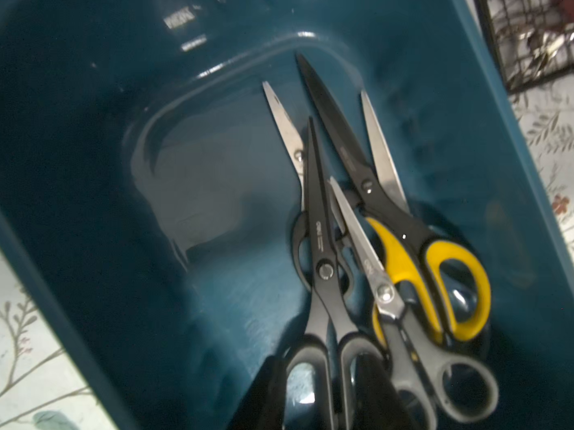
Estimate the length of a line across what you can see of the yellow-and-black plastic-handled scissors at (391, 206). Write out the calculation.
Real span ≈ 14.9 cm
Edge pixels: (301, 73), (478, 333)
Span in pixels = √((478 - 301)² + (333 - 73)²) = 315 px
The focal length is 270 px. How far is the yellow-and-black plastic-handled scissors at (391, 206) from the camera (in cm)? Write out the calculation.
Depth = focal length · real span / span in pixels = 270 · 14.9 / 315 = 12.8 cm
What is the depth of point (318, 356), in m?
0.12
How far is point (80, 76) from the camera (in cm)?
10.4
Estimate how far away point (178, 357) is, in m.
0.12
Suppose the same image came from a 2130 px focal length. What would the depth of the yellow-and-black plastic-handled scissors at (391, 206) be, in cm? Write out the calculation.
Depth = focal length · real span / span in pixels = 2130 · 14.9 / 315 = 100.8 cm
